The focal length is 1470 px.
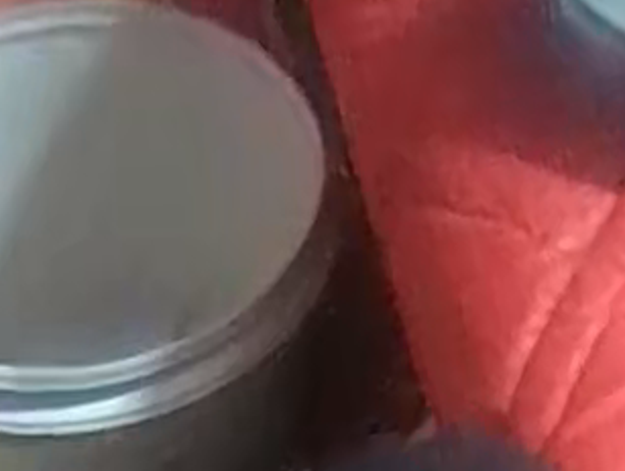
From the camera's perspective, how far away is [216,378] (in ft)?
2.233

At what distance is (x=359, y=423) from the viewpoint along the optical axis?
0.688 m

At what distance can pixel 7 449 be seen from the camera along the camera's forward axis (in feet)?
2.343

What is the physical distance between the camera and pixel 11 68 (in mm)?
851

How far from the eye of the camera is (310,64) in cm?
105.6

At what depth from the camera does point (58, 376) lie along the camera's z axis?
0.684 metres

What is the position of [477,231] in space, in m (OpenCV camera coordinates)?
(0.056, -0.001, 0.494)

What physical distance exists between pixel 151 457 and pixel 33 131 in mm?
271

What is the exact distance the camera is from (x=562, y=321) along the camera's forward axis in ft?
1.496

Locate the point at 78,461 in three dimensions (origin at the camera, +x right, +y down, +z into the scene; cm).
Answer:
(-11.4, 11.0, 71.9)

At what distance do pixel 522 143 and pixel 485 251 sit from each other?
42mm

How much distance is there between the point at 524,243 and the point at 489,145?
0.152 ft

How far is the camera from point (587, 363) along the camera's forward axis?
0.442 metres

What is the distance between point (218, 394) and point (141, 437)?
0.047 meters

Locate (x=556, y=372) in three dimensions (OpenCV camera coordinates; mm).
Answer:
(74, 41, 445)

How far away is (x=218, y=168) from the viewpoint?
0.924m
